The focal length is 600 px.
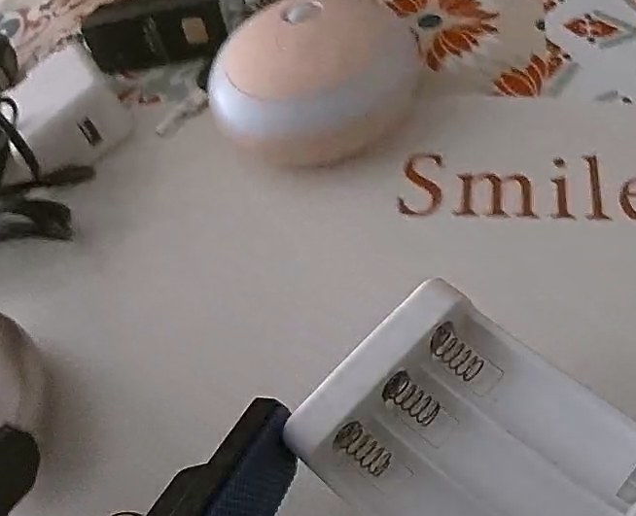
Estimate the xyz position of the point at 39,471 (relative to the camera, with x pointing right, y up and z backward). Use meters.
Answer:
(-0.089, -0.062, -0.161)

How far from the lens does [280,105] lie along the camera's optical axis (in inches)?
6.89

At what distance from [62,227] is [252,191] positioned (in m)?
0.066

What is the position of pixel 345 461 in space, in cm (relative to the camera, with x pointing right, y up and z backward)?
(0.4, -3.7, -10.7)

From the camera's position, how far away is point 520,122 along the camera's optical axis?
0.186m

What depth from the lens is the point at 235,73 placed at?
0.602 feet

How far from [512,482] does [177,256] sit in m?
0.126

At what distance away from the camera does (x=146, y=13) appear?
22.1 centimetres

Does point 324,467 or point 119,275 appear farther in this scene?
point 119,275

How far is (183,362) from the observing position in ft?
0.553

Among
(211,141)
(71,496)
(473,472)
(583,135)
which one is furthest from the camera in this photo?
(211,141)

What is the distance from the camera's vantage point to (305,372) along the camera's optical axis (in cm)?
15.9

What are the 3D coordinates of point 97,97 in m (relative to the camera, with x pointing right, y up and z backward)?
(-0.083, 0.055, -0.203)

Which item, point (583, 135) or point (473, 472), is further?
point (583, 135)

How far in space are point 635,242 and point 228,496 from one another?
131mm

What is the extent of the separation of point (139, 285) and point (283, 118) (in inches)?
2.70

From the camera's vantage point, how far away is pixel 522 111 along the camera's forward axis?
0.188 meters

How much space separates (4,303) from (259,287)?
0.102 m

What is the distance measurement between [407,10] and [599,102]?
0.090 meters

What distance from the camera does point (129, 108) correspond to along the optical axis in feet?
0.765

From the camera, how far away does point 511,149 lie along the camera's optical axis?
181 mm

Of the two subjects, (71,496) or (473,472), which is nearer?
(473,472)

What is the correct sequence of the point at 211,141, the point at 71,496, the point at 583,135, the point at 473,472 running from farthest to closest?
the point at 211,141 > the point at 583,135 > the point at 71,496 > the point at 473,472
